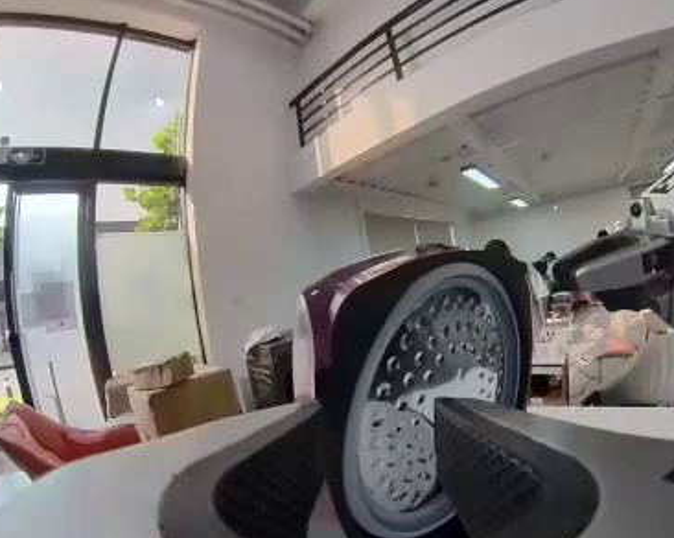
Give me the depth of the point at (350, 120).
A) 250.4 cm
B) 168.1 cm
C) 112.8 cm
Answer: A) 250.4 cm
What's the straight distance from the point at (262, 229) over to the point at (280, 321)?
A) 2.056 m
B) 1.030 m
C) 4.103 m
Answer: B) 1.030 m
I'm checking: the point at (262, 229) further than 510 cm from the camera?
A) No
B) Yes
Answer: A) No
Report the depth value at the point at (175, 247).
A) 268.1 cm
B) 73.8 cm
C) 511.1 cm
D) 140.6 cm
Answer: A) 268.1 cm
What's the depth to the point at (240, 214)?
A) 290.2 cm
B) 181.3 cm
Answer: A) 290.2 cm
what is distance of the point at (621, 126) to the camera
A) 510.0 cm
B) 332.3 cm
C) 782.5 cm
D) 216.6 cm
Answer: D) 216.6 cm
